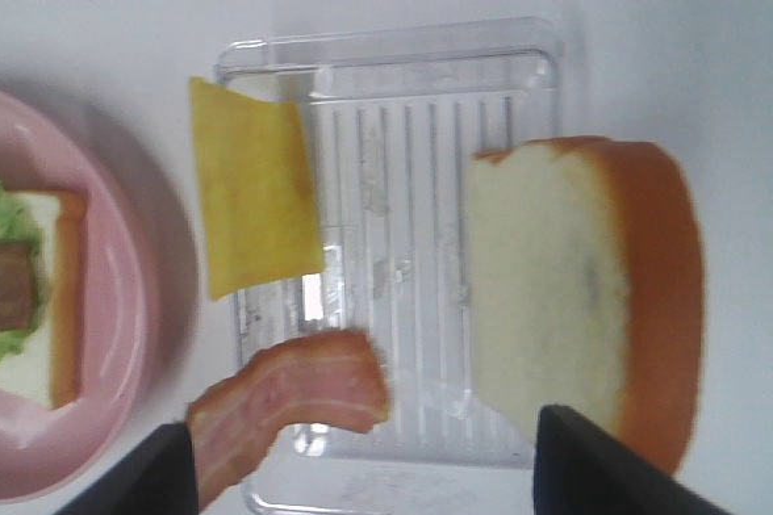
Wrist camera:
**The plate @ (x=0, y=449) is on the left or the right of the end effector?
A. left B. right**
A

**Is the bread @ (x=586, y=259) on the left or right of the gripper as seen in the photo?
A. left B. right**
B

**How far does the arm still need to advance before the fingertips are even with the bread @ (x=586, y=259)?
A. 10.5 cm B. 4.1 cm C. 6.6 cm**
C

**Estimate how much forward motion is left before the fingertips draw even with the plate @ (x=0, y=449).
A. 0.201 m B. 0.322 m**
A

